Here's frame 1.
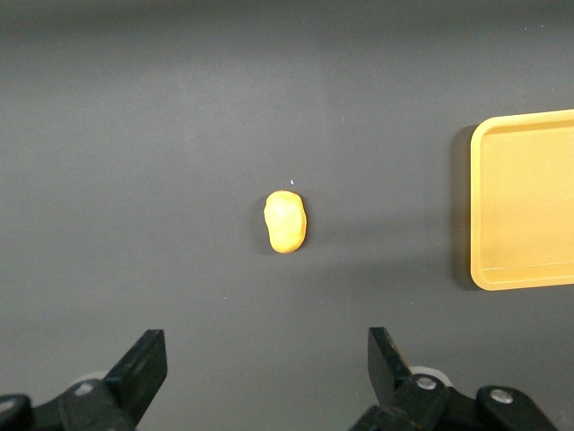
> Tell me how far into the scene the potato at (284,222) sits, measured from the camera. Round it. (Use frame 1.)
50 cm
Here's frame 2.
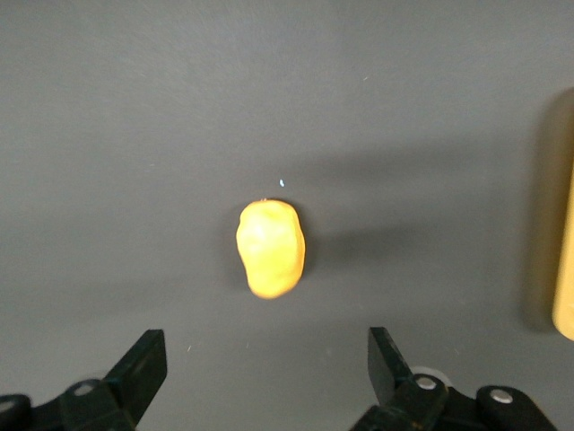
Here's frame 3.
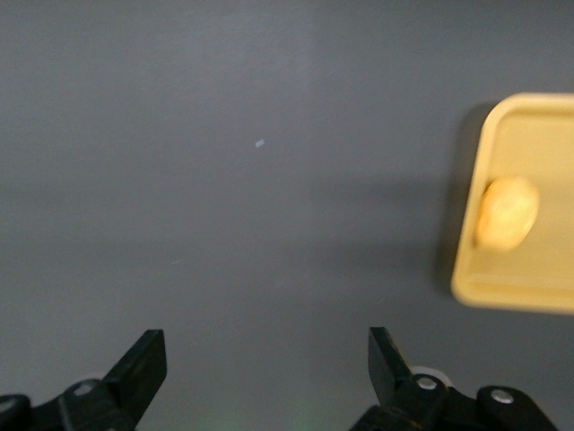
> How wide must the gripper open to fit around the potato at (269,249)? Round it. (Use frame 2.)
6 cm
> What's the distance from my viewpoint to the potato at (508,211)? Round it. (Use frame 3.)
40 cm
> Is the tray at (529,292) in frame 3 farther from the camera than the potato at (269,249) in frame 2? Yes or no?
yes
